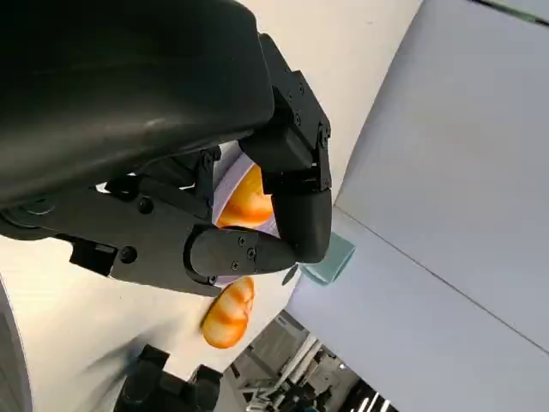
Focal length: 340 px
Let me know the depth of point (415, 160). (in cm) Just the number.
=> 54.5
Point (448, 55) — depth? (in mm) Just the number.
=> 460
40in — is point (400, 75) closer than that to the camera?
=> yes
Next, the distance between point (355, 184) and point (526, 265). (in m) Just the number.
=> 0.294
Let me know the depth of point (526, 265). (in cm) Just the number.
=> 49.8
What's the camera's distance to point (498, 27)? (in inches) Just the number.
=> 16.4
